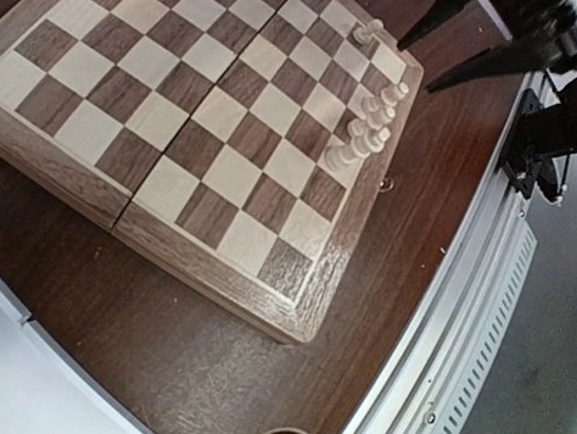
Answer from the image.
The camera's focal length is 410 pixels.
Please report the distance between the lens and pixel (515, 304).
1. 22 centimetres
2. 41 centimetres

2.

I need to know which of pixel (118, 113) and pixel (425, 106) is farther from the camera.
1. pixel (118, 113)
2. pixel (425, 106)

2.

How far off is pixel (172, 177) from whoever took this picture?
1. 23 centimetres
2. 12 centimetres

1.

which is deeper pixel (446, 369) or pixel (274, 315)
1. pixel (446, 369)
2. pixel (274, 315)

1.

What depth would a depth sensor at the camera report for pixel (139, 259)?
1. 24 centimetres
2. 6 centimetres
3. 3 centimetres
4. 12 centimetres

1.

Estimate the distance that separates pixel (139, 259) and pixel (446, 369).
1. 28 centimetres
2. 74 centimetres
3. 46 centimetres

1.

